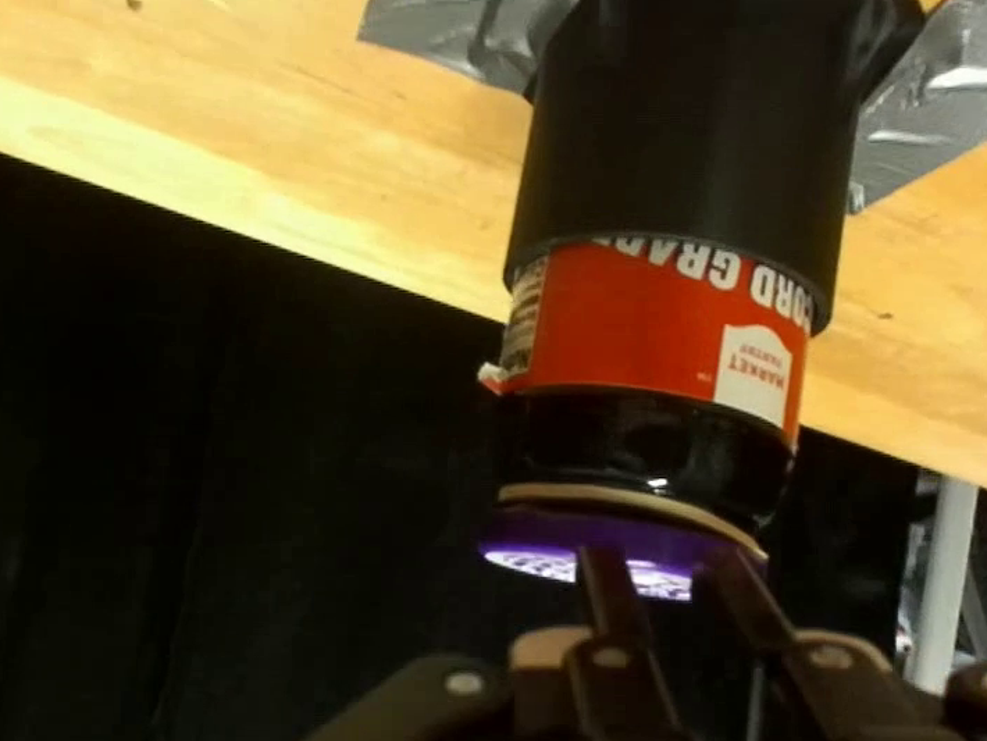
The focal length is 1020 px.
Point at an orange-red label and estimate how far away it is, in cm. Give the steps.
Location: (670, 317)
Edge pixels: (514, 303), (805, 352)
Apparent size = √((805 − 514)² + (352 − 303)²) = 295 px
Real size ≈ 6.4 cm
Depth = focal length × real size / apparent size = 1020 × 6.4 / 295 = 22.1 cm
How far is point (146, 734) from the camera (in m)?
0.696
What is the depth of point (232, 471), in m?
0.737
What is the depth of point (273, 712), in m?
0.717
